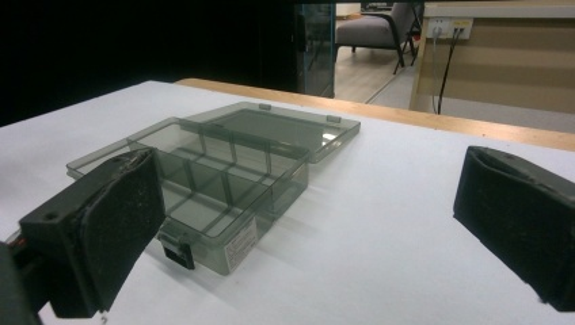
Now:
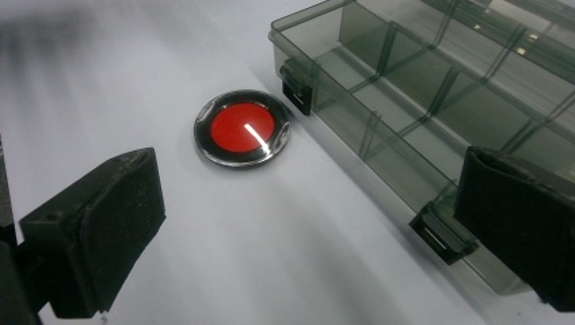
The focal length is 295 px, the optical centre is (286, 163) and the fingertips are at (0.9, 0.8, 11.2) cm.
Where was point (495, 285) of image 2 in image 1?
[222, 271]
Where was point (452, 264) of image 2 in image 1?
[195, 270]
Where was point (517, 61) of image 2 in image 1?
[240, 147]
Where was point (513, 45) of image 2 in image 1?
[232, 140]
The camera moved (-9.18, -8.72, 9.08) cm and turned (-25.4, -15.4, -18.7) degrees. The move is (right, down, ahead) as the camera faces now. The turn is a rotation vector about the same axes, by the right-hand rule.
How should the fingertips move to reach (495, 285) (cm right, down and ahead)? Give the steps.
Match in image 1: (222, 271)
Lens distortion: small
Corrected for the turn = (222, 271) rotated by (25.4, 15.4, 18.7) degrees = (295, 125)
Shift in x = 295 − 495 = -200 px
Pixels from centre = 295 − 286 = 9 px
Depth = (focal length × move right − pixels from centre × move ahead) / shift = (295 × (-9.18) − 9 × 9.08) / (-200) = (-2708.1 − 81.72) / (-200) = -2789.82 / (-200) = 13.9 cm
Right of the camera ≈ 10.0 cm
Down from the camera ≈ 5.8 cm
Offset = (right, down, depth) − fingertips = (10.0, 5.8, 13.9) − (0.9, 0.8, 11.2) = (9.1, 5.0, 2.7) cm
Between the fingers? no
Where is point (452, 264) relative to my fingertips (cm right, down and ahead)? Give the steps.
Match in image 1: (195, 270)
Lens distortion: small
Corrected for the turn = (195, 270) rotated by (25.4, 15.4, 18.7) degrees = (273, 115)
Shift in x = 273 − 452 = -179 px
Pixels from centre = 273 − 286 = -13 px
Depth = (focal length × move right − pixels from centre × move ahead) / shift = (295 × (-9.18) − (-13) × 9.08) / (-179) = (-2708.1 − (-118.04)) / (-179) = -2590.06 / (-179) = 14.5 cm
Right of the camera = (x − centre x) × depth / focal length = (452 − 286) × 14.5 / 295 = 8.2 cm
Down from the camera = (y − centre y) × depth / focal length = (264 − 163) × 14.5 / 295 = 5.0 cm
Offset = (right, down, depth) − fingertips = (8.2, 5.0, 14.5) − (0.9, 0.8, 11.2) = (7.3, 4.2, 3.3) cm
Between the fingers? no
